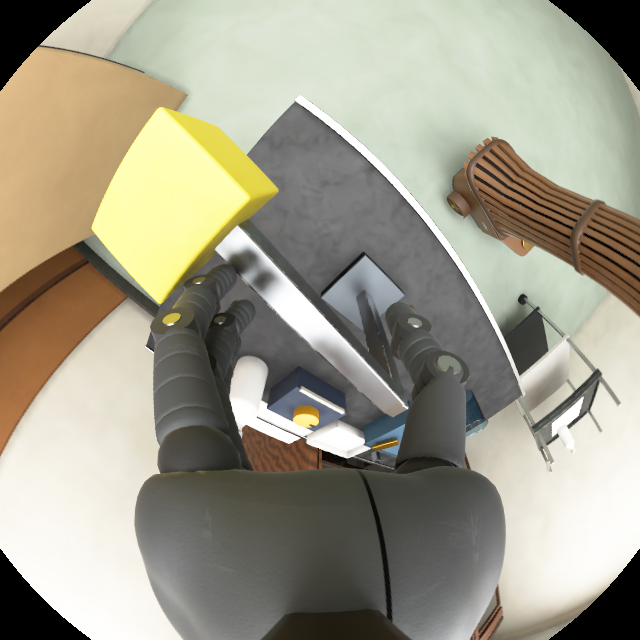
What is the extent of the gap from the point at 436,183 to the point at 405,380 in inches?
40.74

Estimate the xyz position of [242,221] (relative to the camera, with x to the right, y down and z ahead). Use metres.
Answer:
(-0.041, -0.052, 0.114)

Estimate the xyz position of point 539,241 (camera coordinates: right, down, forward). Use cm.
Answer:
(83.7, -29.9, 59.1)

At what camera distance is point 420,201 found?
103.4 centimetres

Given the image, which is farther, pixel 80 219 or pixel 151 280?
pixel 80 219

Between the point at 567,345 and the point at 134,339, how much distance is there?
2.73m

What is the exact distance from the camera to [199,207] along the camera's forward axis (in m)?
0.07

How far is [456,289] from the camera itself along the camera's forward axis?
1.257 feet

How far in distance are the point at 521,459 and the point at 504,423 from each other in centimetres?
45.9

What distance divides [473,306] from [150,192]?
19.69 inches

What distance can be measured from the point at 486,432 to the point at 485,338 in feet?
7.58

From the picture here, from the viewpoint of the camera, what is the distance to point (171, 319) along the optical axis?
0.07 meters

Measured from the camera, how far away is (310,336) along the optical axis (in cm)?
15.0

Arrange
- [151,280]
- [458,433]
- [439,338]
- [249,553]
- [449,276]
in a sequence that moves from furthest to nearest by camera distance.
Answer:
[439,338] → [449,276] → [151,280] → [458,433] → [249,553]

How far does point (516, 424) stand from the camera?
1.65 meters

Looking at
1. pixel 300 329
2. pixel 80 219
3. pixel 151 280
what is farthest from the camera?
pixel 80 219

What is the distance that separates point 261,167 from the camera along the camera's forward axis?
0.28 meters

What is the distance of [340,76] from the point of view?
68.6 cm

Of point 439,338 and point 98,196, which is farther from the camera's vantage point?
point 98,196

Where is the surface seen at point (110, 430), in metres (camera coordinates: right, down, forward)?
(-1.038, 0.548, 0.754)

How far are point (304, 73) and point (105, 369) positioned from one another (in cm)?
183.3

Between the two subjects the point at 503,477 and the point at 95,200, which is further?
the point at 503,477

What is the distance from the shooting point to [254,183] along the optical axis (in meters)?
0.09
